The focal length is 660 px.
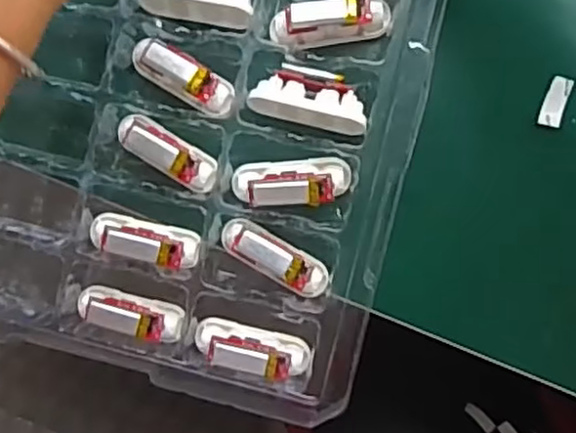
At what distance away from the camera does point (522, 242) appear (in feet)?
1.268

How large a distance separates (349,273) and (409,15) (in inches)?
5.17

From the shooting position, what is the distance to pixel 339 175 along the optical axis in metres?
0.349

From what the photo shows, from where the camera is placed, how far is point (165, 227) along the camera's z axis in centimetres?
35.9

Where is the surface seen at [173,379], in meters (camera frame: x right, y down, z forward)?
(-0.062, 0.087, 0.345)

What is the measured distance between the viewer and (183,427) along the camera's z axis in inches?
37.28

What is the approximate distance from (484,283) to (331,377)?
0.383 feet

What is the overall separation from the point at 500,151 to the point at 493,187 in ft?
0.069

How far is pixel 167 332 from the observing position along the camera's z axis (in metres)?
0.360

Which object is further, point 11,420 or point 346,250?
point 11,420

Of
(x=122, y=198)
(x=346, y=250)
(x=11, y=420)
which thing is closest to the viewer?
(x=346, y=250)

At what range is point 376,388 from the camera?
1.969 feet

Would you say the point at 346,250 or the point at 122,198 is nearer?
the point at 346,250

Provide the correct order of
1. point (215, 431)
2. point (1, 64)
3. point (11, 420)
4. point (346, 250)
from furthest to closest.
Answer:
point (215, 431) → point (11, 420) → point (346, 250) → point (1, 64)

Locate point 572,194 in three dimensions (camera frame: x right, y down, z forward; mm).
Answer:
(154, -12, 373)

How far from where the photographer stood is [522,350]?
1.258ft

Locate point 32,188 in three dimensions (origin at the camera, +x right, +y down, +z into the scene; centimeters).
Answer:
(-15.1, -1.7, 37.4)

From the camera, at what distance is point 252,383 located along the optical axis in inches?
13.52

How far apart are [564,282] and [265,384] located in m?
0.174

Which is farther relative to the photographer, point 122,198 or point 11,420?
point 11,420

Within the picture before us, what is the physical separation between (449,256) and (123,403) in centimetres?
68.6

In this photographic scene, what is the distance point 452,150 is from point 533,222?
61mm

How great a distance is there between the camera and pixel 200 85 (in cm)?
34.4
